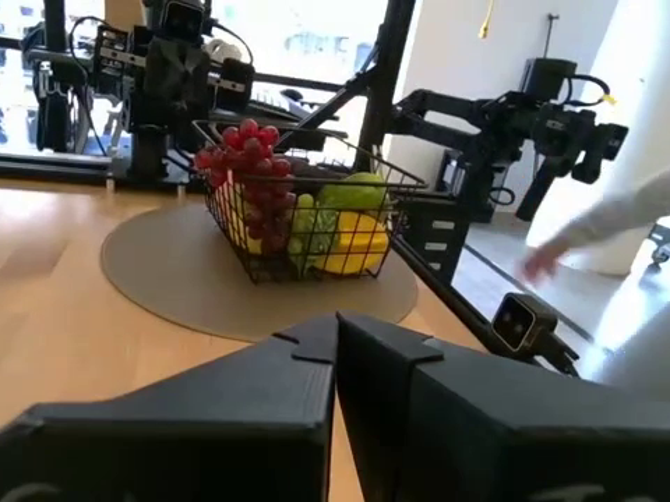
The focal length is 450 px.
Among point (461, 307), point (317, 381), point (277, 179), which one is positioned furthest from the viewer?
point (461, 307)

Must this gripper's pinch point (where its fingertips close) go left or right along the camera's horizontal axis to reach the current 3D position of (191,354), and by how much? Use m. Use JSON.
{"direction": "left", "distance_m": 0.119}

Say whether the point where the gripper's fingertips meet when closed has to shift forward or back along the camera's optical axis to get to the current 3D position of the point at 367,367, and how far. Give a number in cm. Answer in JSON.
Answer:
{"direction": "back", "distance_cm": 2.8}

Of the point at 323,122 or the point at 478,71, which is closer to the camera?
the point at 323,122

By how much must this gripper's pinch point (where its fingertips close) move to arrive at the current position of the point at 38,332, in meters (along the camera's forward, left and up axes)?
(0.241, 0.246, -0.047)

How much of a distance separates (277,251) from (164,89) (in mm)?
235

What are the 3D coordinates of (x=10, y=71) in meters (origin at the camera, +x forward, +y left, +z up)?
(2.818, 2.171, 1.202)

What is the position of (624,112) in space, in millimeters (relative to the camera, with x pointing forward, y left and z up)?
(3009, -1813, 875)

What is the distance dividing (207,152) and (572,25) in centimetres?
372.8

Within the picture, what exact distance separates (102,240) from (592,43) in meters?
3.89

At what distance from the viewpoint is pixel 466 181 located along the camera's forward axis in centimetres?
88.2

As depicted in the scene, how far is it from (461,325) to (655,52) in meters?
3.19

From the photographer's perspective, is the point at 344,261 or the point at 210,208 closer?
the point at 344,261

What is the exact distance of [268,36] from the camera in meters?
3.14

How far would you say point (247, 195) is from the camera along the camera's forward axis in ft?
1.48

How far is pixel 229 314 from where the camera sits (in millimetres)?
429

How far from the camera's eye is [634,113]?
116.66 inches

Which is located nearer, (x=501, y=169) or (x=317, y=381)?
(x=317, y=381)

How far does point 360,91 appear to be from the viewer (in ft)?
2.50

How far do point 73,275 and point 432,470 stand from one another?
478 mm

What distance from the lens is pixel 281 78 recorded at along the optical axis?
3.26 m

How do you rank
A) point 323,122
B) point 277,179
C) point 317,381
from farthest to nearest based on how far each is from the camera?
point 323,122, point 277,179, point 317,381

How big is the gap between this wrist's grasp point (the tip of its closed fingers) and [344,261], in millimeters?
431

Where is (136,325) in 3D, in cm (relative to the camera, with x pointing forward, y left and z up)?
(38.7, 17.8, -6.7)

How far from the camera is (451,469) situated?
51 mm

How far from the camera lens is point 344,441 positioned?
31.0 centimetres

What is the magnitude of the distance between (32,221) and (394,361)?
0.60 meters
